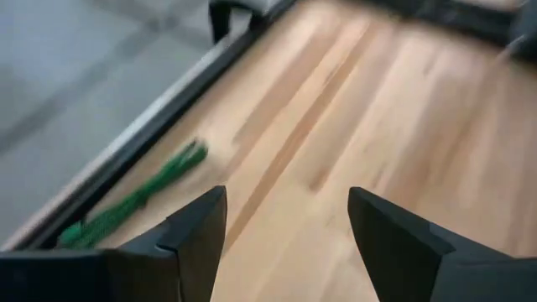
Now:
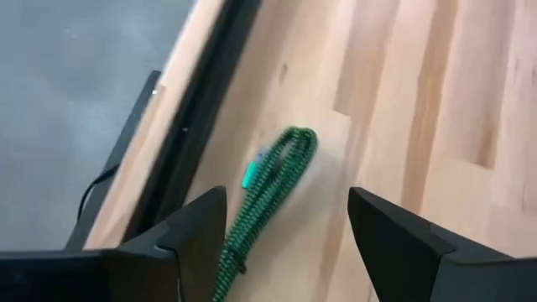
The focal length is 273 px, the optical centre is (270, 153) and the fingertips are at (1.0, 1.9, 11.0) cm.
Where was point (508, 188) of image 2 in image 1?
[323, 208]
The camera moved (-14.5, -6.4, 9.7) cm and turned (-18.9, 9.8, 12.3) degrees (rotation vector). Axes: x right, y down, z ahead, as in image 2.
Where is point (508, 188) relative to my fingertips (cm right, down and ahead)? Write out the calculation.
Same point in image 1: (323, 208)
Lens distortion: small
Corrected for the turn = (323, 208) rotated by (18.9, -9.8, -12.3) degrees = (276, 110)
Parallax in x = 276 − 508 = -232 px
Pixels from centre = 276 − 270 = 6 px
Depth = (focal length × move right − pixels from centre × move ahead) / parallax = (273 × (-14.5) − 6 × 9.7) / (-232) = (-3958.5 − 58.2) / (-232) = -4016.7 / (-232) = 17.3 cm
Right of the camera ≈ 15.4 cm
Down from the camera ≈ 2.3 cm
Offset = (right, down, depth) − fingertips = (15.4, 2.3, 17.3) − (1.0, 1.9, 11.0) = (14.4, 0.4, 6.3) cm
Is that point where the fingertips would close? no
